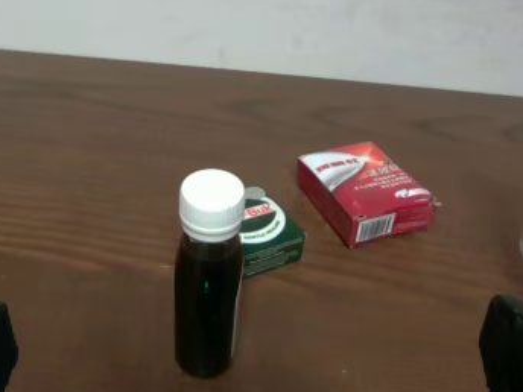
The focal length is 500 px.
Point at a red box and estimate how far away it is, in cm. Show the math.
Pixel: (376, 205)
Opposite edges: (313, 205), (415, 179)
Span in pixels = √((415 - 313)² + (205 - 179)²) = 105 px
Actual span ≈ 7.8 cm
Distance = focal length · actual span / span in pixels = 500 · 7.8 / 105 = 37.1 cm
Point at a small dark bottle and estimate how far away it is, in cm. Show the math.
Pixel: (210, 195)
Opposite edges: (175, 273), (242, 274)
Span in pixels = √((242 - 175)² + (274 - 273)²) = 67 px
Actual span ≈ 3.1 cm
Distance = focal length · actual span / span in pixels = 500 · 3.1 / 67 = 23.1 cm
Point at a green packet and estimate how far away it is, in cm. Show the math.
Pixel: (271, 236)
Opposite edges: (268, 196), (276, 267)
Span in pixels = √((276 - 268)² + (267 - 196)²) = 71 px
Actual span ≈ 4.9 cm
Distance = focal length · actual span / span in pixels = 500 · 4.9 / 71 = 34.5 cm
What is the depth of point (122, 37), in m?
0.60
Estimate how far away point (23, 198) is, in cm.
38.1
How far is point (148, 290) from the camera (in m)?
0.31
